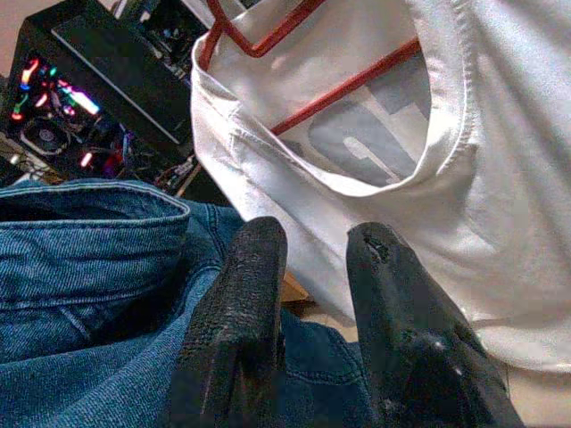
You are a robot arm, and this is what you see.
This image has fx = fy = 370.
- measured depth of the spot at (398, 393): 62 millimeters
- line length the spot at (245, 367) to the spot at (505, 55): 177 millimeters
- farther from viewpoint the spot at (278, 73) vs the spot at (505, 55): the spot at (278, 73)
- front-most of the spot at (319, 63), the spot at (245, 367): the spot at (245, 367)
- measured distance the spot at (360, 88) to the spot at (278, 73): 63 millimeters
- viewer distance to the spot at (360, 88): 261 millimeters
